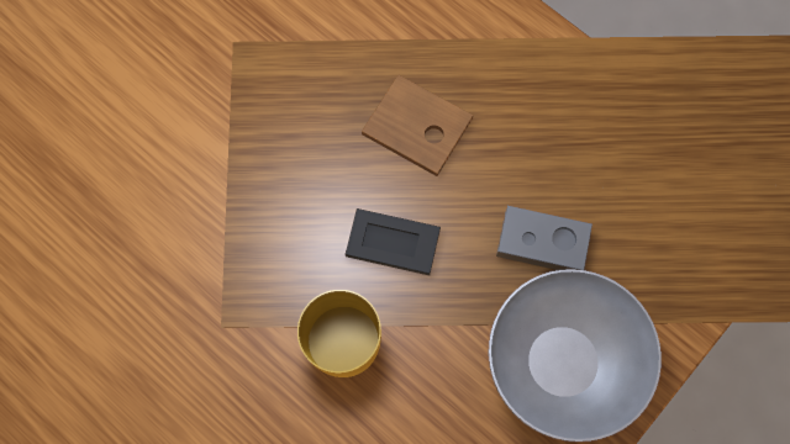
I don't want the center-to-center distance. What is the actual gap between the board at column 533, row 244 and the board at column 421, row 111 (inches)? 2.7
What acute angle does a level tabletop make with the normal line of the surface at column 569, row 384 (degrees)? 90
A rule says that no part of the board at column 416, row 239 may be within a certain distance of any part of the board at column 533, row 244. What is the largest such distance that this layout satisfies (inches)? 2.1
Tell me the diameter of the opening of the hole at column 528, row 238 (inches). 0.5
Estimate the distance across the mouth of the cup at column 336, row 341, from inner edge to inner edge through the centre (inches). 2.6
